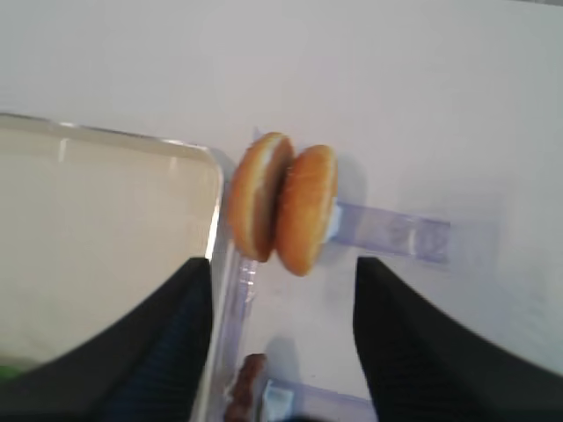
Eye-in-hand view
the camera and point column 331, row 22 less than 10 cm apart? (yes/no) no
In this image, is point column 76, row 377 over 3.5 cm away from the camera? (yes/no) yes
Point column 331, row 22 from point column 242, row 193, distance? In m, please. 0.190 m
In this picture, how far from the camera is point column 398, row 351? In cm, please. 8.4 cm
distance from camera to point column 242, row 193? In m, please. 0.260 m
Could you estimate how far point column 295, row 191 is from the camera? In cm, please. 26.6 cm
